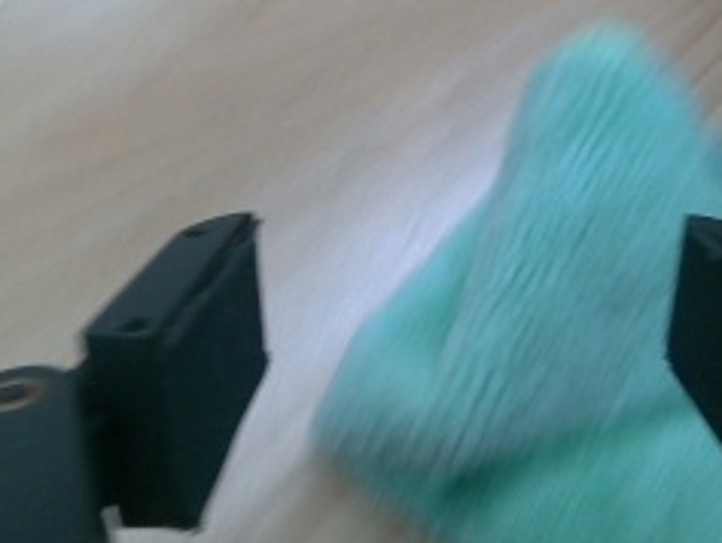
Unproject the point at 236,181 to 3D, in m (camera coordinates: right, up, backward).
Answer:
(-0.035, 0.026, -0.196)

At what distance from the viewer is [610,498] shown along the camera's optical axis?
154 millimetres

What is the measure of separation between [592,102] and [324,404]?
11.1 centimetres

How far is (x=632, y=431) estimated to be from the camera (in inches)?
6.27

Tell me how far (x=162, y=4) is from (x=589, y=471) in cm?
19.3

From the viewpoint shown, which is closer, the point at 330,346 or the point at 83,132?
the point at 330,346

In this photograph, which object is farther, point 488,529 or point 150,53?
point 150,53

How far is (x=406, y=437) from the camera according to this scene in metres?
0.156

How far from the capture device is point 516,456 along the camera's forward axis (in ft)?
0.512

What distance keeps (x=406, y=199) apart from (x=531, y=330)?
56 millimetres

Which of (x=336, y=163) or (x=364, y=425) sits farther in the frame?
(x=336, y=163)

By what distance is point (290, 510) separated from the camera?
0.527 ft

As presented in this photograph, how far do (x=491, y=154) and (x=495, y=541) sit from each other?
0.362ft

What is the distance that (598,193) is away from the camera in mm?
174

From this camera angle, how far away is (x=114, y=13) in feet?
0.723

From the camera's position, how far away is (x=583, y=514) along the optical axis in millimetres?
153

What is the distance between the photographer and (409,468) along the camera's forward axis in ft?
0.513

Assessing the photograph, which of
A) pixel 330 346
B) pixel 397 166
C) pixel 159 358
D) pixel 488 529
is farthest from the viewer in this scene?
pixel 397 166

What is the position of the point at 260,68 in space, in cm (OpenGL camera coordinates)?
(-3.1, 6.4, -21.2)

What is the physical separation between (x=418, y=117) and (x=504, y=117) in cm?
2.7

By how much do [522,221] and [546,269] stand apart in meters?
0.015

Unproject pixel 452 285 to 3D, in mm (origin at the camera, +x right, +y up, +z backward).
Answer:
(25, -4, -177)

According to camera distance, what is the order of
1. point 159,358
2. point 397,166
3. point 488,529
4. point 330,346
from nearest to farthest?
point 159,358, point 488,529, point 330,346, point 397,166
